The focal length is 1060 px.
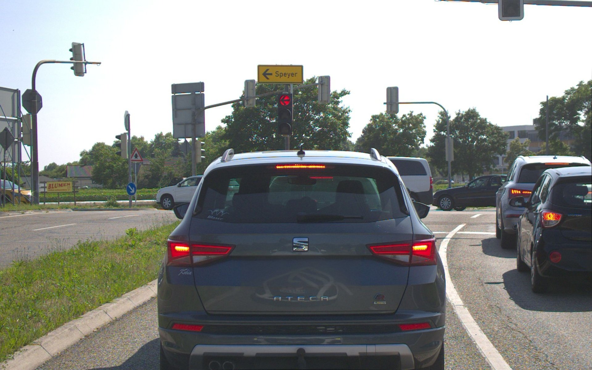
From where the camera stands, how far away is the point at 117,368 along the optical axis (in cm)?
786

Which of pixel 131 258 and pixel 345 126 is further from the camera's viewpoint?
pixel 345 126

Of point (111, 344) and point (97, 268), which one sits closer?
point (111, 344)

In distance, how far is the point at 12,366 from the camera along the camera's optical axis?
7373 millimetres

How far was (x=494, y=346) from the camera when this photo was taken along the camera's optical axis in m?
8.79

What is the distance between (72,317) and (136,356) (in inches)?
50.9

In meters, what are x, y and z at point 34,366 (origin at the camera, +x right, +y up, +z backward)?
(-1.88, -1.34, -7.67)

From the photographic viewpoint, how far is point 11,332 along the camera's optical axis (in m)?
8.39

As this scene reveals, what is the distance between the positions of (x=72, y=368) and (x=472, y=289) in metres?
6.13

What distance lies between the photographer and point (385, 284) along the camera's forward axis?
6010 mm

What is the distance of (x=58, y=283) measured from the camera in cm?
1181

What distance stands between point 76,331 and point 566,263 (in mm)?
5732

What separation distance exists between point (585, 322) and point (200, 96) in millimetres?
45379

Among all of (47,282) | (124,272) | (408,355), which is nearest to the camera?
(408,355)

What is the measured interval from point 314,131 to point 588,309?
62.8 meters

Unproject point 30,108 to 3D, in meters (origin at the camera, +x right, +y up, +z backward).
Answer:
(-9.48, 2.61, -38.11)

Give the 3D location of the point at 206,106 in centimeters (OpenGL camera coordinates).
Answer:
(-450, 381, -5434)

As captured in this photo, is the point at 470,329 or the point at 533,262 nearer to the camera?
the point at 470,329

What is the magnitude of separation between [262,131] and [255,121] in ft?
14.6

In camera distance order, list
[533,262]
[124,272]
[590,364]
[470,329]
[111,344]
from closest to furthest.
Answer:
[590,364]
[111,344]
[470,329]
[124,272]
[533,262]

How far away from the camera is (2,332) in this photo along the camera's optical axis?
8377mm

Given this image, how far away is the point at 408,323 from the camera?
6003 mm

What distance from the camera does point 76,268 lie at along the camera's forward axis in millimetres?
13389
